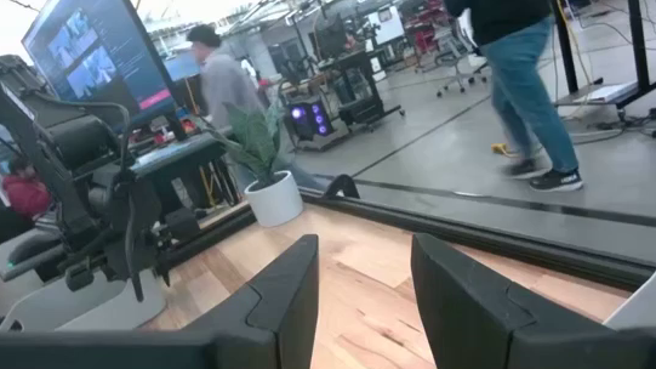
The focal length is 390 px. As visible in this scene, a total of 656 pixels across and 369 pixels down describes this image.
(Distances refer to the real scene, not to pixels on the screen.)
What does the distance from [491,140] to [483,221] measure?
1.315 meters

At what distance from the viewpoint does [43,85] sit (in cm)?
53.5

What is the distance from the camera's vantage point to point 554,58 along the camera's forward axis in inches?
168.43

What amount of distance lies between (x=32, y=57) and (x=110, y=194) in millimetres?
1296

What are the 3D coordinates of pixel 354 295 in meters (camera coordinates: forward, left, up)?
(0.438, -0.029, -0.123)

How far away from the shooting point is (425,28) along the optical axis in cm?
521.2

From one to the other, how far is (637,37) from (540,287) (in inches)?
126.93

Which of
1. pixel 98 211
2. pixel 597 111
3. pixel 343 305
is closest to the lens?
pixel 343 305

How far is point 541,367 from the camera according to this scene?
0.052m

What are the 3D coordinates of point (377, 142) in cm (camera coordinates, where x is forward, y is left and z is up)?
(420.3, -52.9, 44.6)

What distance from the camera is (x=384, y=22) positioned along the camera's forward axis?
5140mm

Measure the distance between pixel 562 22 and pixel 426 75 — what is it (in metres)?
2.439

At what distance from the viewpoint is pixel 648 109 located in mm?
2665

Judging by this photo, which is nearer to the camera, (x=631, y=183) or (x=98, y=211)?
(x=98, y=211)

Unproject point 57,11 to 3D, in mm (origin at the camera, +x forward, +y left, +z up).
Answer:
(1140, 796, 508)

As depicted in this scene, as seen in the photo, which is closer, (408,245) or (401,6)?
(408,245)

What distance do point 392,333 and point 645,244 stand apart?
65.69 inches

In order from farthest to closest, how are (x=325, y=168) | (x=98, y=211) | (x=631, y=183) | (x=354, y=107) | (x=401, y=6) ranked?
(x=401, y=6)
(x=354, y=107)
(x=325, y=168)
(x=631, y=183)
(x=98, y=211)

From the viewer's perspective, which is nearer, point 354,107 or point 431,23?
point 354,107

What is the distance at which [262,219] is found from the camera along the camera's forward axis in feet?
2.429

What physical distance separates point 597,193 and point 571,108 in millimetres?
1497

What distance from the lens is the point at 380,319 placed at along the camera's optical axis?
1.260 ft

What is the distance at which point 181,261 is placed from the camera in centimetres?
73.7
